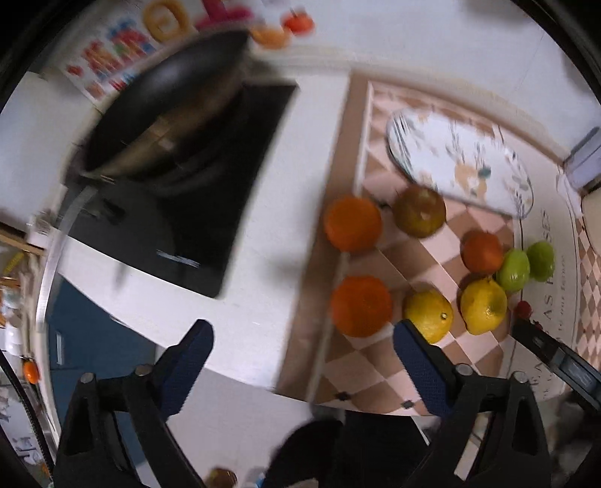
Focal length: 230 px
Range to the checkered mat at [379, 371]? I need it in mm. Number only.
231
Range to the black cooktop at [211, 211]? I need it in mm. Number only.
297
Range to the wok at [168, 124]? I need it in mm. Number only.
163
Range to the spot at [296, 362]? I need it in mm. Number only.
245
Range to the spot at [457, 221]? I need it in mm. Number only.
258
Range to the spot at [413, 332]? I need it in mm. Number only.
90
